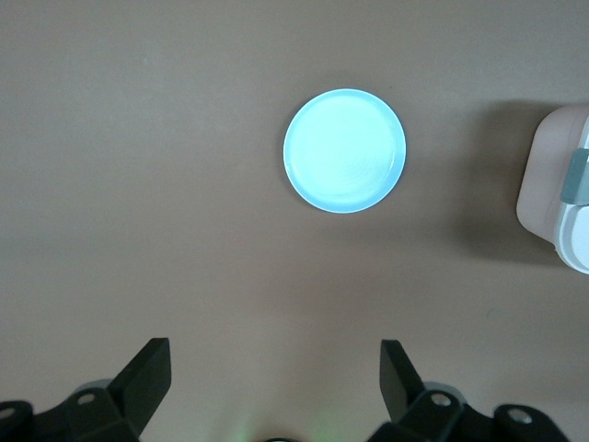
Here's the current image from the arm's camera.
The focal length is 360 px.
Determine the physical width of the light blue plate seen at (344, 142).
Answer: Just about 18.6 centimetres.
what is distance of the light blue plate seen at (344, 142) to the camera
Answer: It's 55.2 centimetres away.
